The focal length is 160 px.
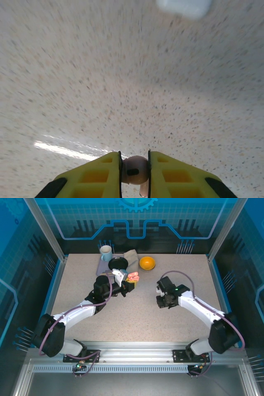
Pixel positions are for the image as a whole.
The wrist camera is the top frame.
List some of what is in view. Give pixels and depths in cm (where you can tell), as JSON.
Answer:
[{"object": "speckled table", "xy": [103, 82], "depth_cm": 19.8}, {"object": "salmon-pink earbud", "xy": [135, 170], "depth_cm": 8.4}, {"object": "white rounded blob", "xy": [184, 6]}]

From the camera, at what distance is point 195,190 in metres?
0.056

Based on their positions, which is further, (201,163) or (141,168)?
(201,163)

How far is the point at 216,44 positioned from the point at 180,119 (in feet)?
0.319

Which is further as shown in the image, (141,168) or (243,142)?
(243,142)

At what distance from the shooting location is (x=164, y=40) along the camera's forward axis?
189 mm

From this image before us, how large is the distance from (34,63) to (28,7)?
6.8 centimetres

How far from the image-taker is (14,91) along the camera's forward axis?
20.5 centimetres

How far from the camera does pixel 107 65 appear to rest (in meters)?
0.196

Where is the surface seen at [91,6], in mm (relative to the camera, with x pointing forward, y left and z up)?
(191, 49, 112)

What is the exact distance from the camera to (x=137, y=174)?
0.083m

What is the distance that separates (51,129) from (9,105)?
0.063 metres

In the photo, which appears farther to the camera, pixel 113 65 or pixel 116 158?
pixel 113 65

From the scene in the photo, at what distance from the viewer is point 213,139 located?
0.642ft

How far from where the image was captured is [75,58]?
197 mm

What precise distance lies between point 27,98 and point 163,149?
0.607 feet

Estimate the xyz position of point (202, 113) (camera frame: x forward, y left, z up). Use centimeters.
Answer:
(19.4, -8.4, -1.6)

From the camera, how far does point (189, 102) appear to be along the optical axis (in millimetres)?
194
